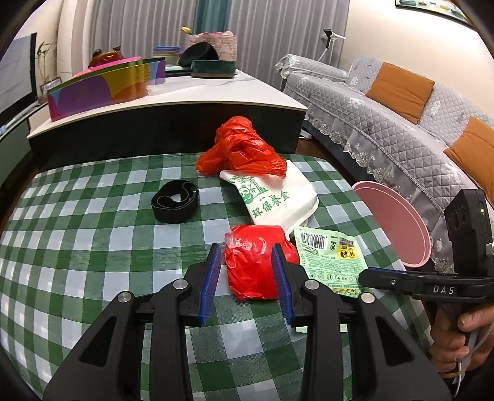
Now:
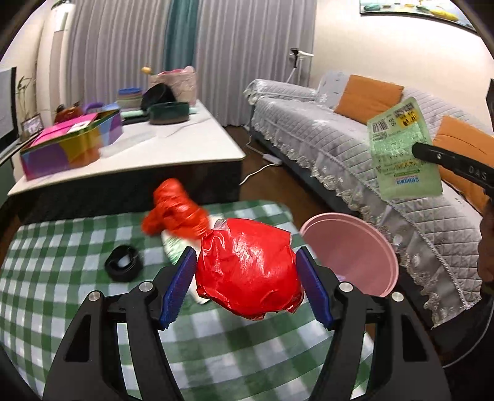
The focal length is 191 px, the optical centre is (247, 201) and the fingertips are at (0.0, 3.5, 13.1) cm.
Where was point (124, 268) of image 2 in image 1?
[178, 205]
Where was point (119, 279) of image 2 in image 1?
[167, 220]
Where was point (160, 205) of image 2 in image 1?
[228, 139]
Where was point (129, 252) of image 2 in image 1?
[185, 187]
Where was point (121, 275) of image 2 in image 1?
[173, 212]
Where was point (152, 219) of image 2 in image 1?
[212, 156]
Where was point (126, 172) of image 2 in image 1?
[181, 106]
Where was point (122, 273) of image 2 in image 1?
[177, 209]
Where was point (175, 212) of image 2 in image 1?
[247, 146]
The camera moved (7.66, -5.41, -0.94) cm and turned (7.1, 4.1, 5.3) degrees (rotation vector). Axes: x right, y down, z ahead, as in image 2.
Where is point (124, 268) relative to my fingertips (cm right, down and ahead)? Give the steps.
In image 1: (178, 205)
Lens distortion: too large to triangulate
Depth by eye ≈ 20.5 cm
Right of the camera ≈ -16.5 cm
Down from the camera ≈ 9.1 cm
Offset = (right, down, depth) - fingertips = (-16.5, 9.1, 20.5) - (0.0, 3.5, 13.1) = (-16.5, 5.6, 7.4) cm
Between the fingers? no
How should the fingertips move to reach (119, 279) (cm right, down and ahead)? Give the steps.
In image 1: (167, 220)
Lens distortion: too large to triangulate
Depth by eye ≈ 20.1 cm
Right of the camera ≈ -17.6 cm
Down from the camera ≈ 10.8 cm
Offset = (right, down, depth) - fingertips = (-17.6, 10.8, 20.1) - (0.0, 3.5, 13.1) = (-17.6, 7.3, 7.0) cm
Between the fingers? no
